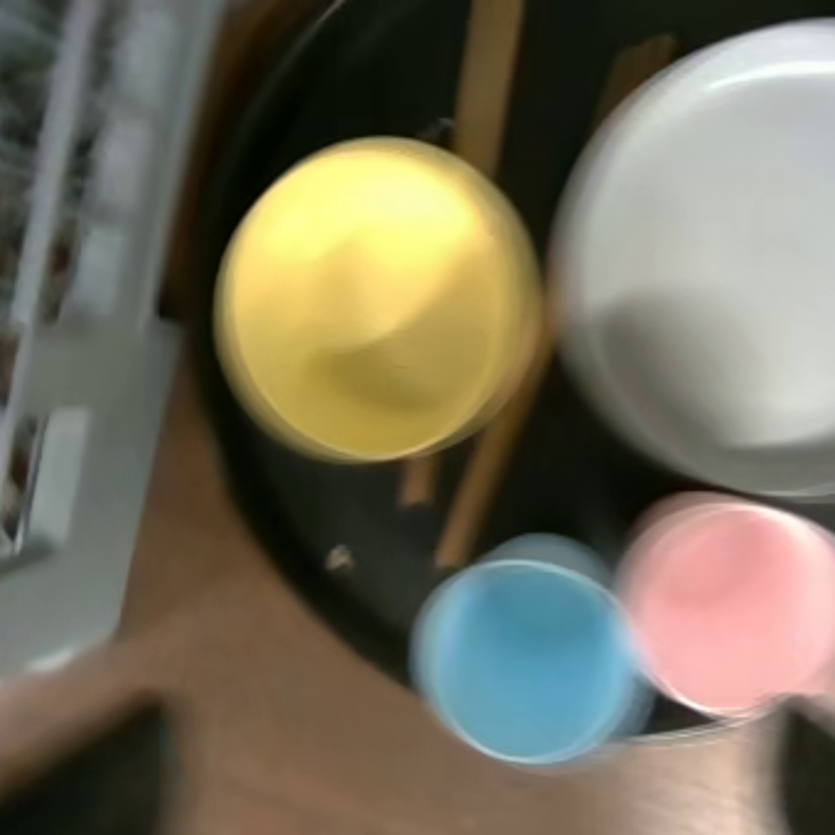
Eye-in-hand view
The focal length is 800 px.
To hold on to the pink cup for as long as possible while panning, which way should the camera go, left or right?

right

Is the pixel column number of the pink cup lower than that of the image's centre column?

no

